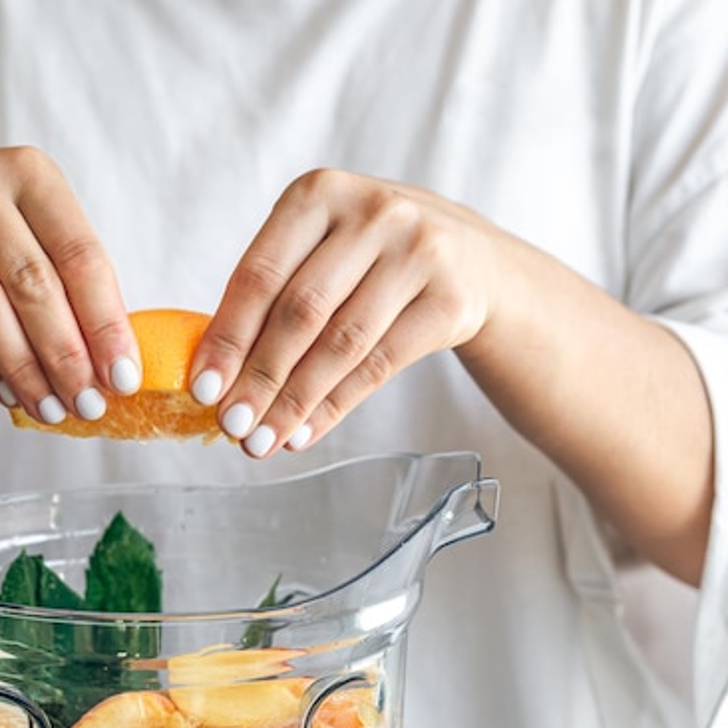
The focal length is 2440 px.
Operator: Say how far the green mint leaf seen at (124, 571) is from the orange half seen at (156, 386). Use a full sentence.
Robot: The vector from the green mint leaf seen at (124, 571) to the orange half seen at (156, 386) has a length of 65 mm.
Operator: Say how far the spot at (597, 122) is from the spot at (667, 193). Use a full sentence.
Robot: The vector from the spot at (597, 122) to the spot at (667, 193) has a length of 52 mm.
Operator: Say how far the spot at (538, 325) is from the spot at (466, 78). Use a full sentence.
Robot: The vector from the spot at (538, 325) to the spot at (466, 78) has a length of 243 mm.
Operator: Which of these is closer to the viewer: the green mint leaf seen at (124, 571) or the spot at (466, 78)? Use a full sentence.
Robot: In this photo, of the green mint leaf seen at (124, 571) and the spot at (466, 78), the one closer to the camera is the green mint leaf seen at (124, 571).
